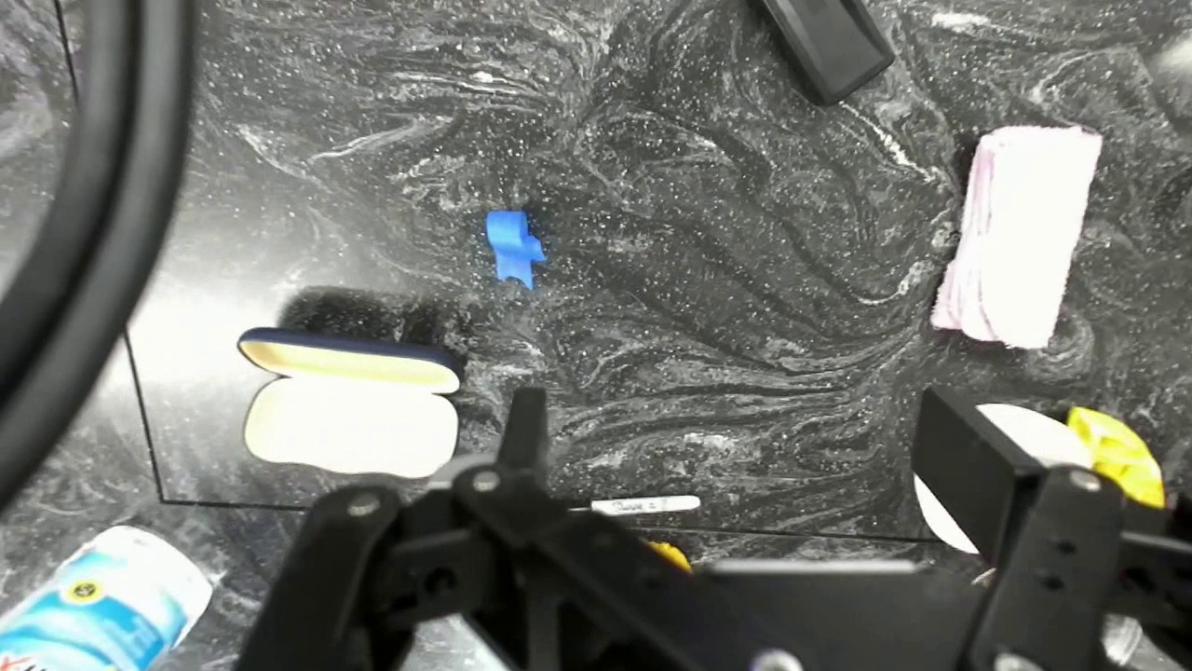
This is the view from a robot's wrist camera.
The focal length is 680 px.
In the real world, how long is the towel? 0.143 m
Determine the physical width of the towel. 0.074 m
